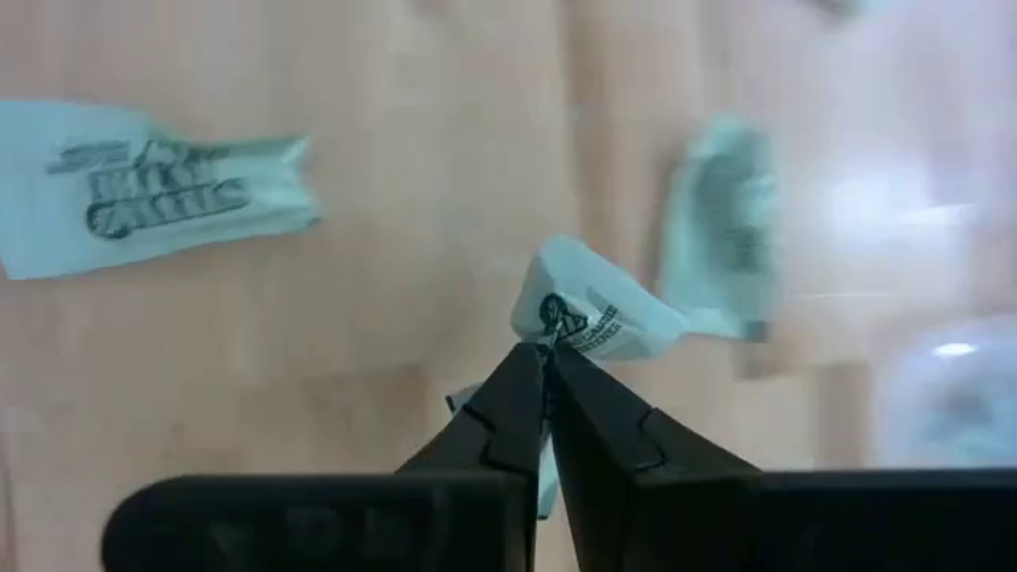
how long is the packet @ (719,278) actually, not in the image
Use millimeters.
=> 60 millimeters
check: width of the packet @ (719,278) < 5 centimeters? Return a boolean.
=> True
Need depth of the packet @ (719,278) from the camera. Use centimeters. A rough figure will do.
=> 14 centimeters
